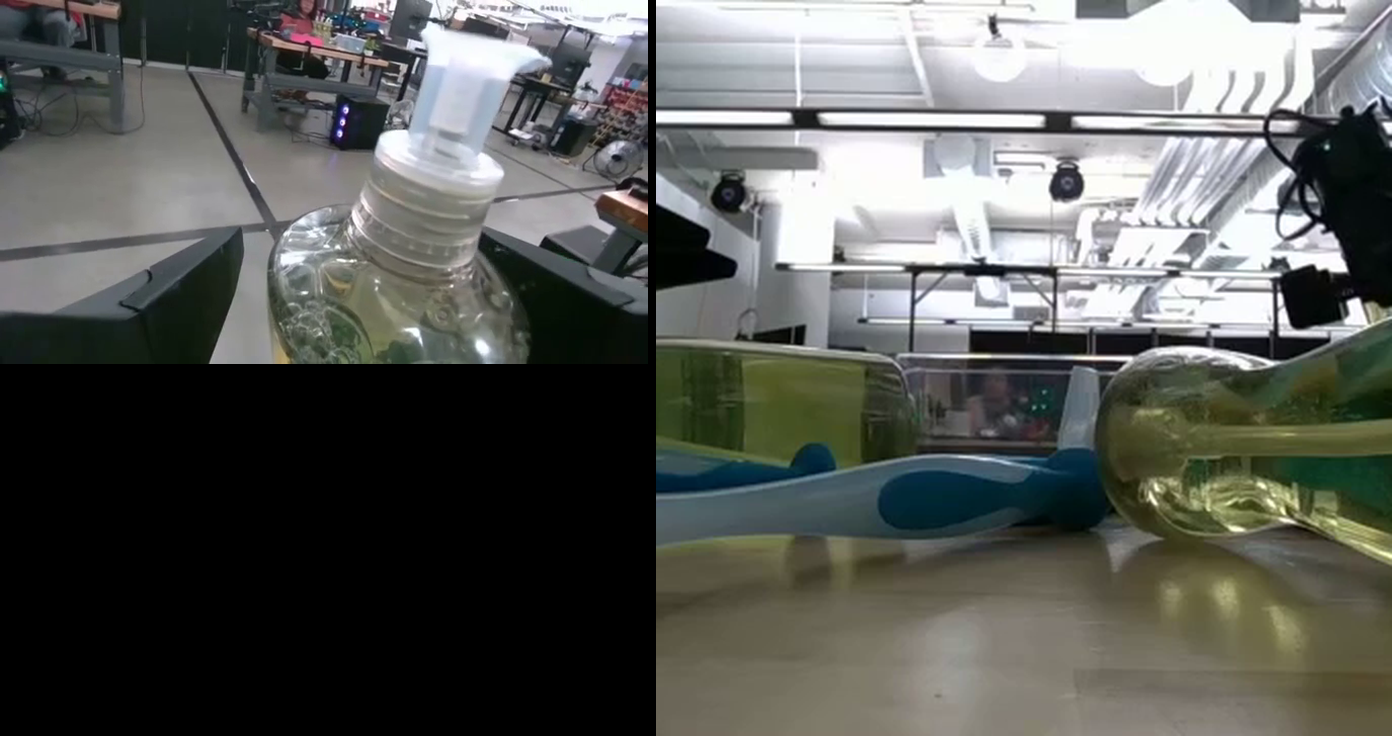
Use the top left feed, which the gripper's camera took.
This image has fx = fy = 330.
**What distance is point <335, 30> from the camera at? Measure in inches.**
Estimated at 130.7 inches.

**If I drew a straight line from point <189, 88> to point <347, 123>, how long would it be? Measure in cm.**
That's roughly 199.5 centimeters.

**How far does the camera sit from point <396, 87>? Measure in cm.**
Around 416.2 centimeters.

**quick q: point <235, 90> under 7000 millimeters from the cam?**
yep

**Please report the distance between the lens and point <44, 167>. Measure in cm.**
That's 183.4 centimeters.

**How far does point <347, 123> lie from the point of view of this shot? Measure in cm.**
It's roughly 310.1 centimeters from the lens.

